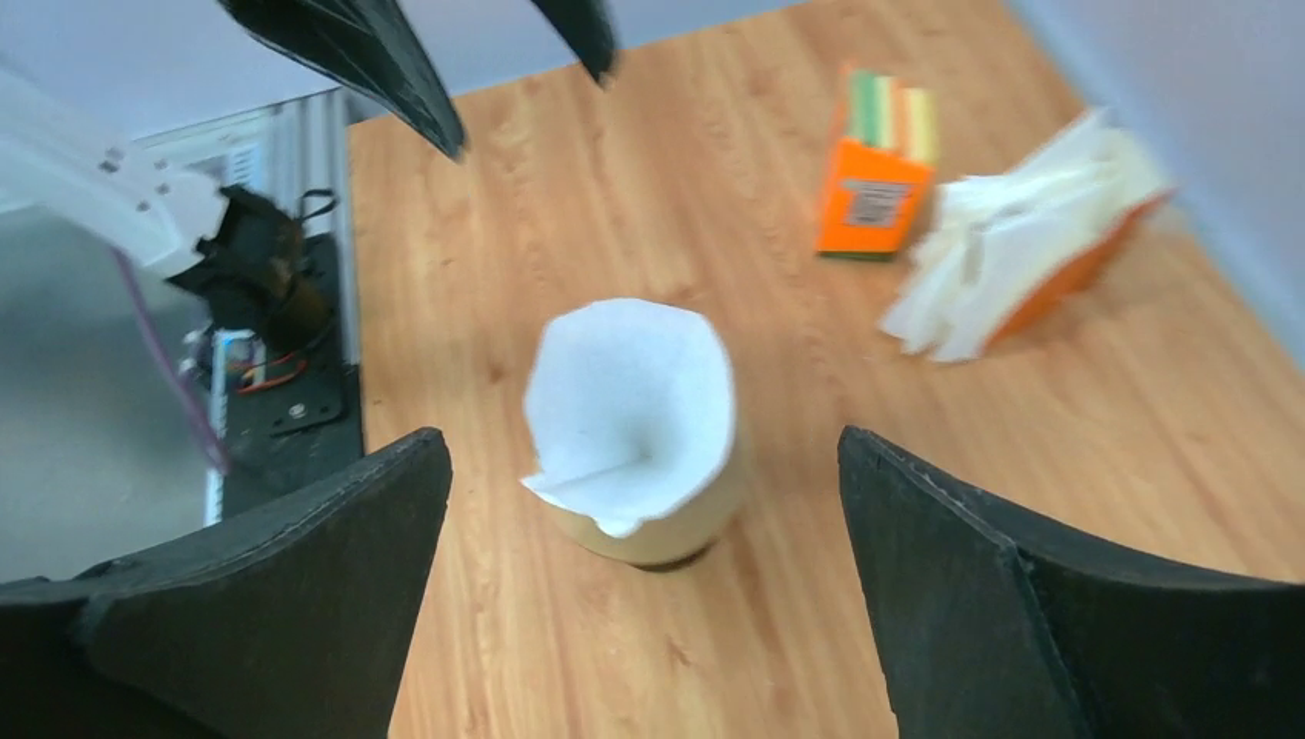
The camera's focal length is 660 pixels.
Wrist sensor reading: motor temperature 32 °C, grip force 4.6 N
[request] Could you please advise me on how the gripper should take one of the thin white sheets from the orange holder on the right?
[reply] Please pinch a single sheet lightly by its exposed edge and pull it out slowly, so that it doesn't tear or bring others along.
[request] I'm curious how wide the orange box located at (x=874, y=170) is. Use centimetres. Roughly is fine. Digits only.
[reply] 7
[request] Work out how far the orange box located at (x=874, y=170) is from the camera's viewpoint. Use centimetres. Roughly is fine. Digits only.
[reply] 47
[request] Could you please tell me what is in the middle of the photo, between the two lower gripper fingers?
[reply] It is a round, tan container with a white paper liner that looks like a coffee filter.
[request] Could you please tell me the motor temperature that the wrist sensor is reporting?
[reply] It is 32 °C.
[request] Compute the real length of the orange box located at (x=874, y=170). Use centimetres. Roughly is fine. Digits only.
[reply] 14
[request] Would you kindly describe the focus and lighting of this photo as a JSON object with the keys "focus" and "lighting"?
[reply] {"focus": "somewhat blurry", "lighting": "bright and fairly even"}
